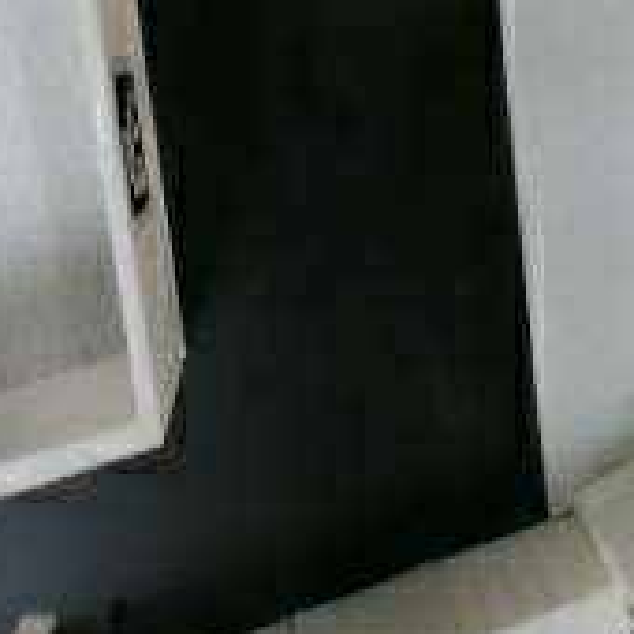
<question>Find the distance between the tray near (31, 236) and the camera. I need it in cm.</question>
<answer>18.4</answer>
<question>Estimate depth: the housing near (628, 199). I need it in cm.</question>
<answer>19.6</answer>
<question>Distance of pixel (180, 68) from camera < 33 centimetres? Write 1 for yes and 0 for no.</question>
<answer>1</answer>
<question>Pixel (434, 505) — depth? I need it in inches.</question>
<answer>8.2</answer>
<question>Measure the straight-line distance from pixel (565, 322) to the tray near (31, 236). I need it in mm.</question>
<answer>174</answer>
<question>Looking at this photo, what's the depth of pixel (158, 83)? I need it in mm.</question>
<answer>180</answer>
